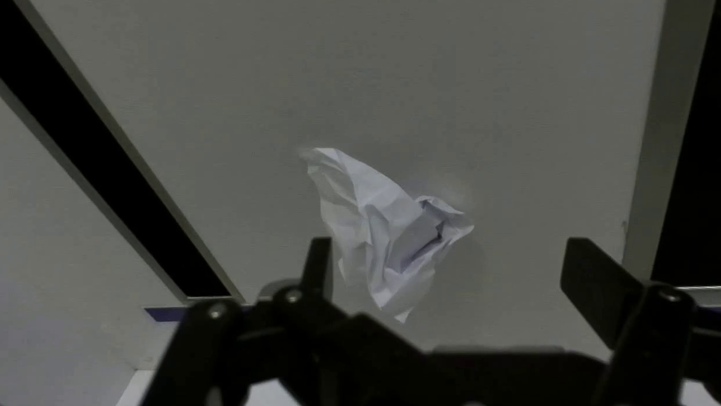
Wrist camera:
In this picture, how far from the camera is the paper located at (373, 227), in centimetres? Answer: 25.2 cm
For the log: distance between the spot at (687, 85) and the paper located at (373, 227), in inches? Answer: 6.7 in
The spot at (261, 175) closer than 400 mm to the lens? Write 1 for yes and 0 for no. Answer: 1
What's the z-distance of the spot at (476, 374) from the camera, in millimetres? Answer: 84 mm
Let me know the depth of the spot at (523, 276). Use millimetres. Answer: 309 mm
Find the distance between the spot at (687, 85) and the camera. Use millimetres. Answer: 199 mm
